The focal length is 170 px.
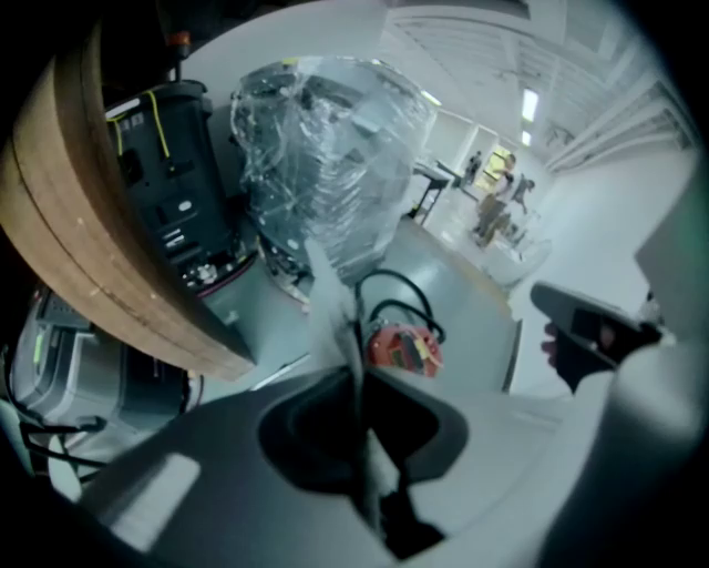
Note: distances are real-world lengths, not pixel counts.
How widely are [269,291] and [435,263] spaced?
55.33 inches

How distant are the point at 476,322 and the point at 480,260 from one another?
62.98 inches

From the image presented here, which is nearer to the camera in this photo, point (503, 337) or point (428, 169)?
point (503, 337)

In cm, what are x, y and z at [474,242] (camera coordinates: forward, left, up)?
(259.6, -216.0, 76.8)

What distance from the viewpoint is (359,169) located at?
43.7 centimetres

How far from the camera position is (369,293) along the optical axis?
1.089 metres

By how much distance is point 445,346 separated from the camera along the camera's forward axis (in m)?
0.979

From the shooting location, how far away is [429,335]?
0.518 meters

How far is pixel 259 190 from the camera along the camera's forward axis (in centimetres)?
53.1

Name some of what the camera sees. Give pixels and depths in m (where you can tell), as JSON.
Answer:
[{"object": "vacuum cleaner", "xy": [400, 345], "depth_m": 0.451}, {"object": "dust bag", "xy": [334, 315]}]

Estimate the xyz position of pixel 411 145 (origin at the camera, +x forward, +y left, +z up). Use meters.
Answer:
(0.516, -0.218, 0.535)

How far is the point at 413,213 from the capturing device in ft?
6.192

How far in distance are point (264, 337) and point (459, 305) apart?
1397mm

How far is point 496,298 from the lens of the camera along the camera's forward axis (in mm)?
1504

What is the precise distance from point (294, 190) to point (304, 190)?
0.040 m

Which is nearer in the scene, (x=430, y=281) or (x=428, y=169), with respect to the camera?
(x=430, y=281)

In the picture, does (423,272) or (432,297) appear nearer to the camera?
(432,297)

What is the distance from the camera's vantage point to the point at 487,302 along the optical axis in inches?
54.60
